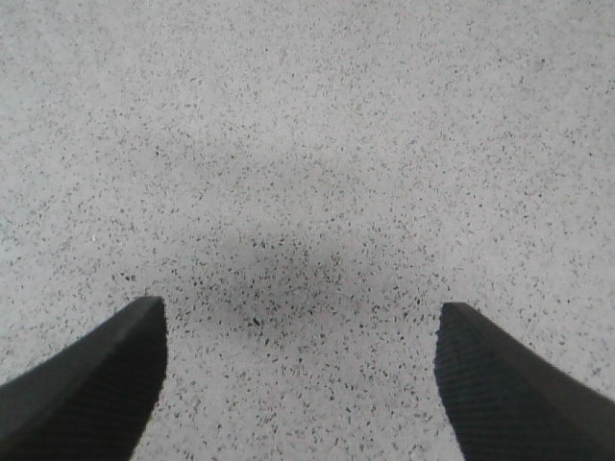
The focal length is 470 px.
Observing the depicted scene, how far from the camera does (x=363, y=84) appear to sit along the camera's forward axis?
0.360 meters

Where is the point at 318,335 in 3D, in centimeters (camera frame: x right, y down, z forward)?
(0.8, 6.8, 27.9)

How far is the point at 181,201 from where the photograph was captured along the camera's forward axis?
319mm

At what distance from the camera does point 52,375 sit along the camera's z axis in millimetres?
77

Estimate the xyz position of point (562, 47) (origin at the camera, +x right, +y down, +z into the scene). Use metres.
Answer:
(0.202, -0.135, 0.374)

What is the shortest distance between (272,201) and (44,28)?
249 mm

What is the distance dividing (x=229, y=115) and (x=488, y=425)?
0.297 metres

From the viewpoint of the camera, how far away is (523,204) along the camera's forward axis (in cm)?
31.4

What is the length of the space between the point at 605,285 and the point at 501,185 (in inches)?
3.39

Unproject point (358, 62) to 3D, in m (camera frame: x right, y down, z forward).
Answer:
(0.043, -0.122, 0.370)

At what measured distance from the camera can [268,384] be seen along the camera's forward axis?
0.268 metres

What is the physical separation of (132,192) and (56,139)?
0.246 ft

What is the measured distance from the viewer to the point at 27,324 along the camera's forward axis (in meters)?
0.285

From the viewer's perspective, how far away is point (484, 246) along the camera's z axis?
0.301 meters

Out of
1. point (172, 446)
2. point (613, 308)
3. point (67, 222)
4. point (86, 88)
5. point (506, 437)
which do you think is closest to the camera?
point (506, 437)

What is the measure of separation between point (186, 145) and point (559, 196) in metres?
0.257

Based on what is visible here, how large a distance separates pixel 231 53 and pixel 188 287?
0.193m

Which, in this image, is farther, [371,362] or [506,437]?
[371,362]

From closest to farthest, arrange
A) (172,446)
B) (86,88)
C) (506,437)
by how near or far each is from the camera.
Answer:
(506,437), (172,446), (86,88)

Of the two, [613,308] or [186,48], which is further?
[186,48]

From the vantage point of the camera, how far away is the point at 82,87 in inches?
14.26

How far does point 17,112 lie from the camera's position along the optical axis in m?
0.353

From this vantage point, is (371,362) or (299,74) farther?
(299,74)
